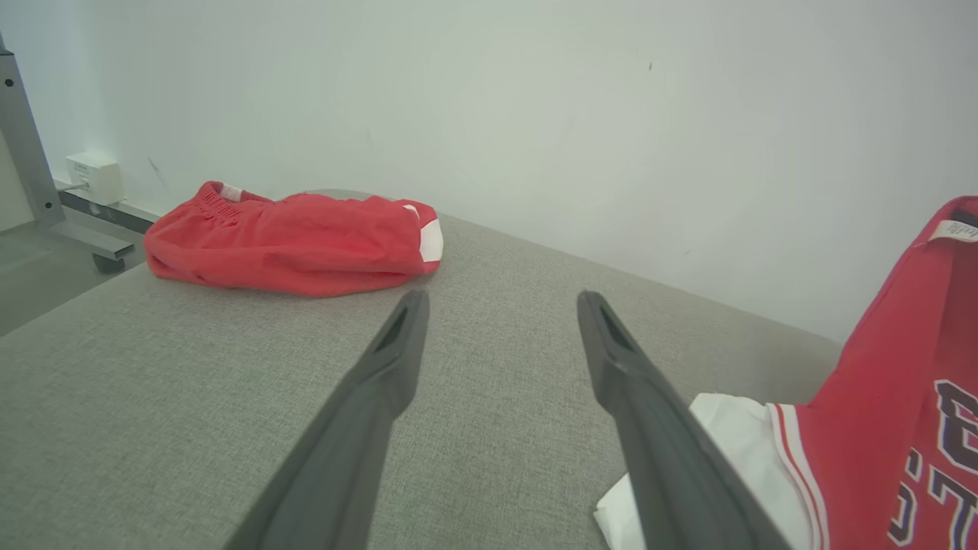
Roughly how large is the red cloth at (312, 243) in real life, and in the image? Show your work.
Actual size ≈ 23.5 cm
Opposite edges: (150, 228), (440, 255)
Apparent size = √((440 − 150)² + (255 − 228)²) = 291 px
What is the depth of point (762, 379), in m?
0.325
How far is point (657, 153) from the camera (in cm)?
58.0
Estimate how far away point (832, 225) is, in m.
0.580
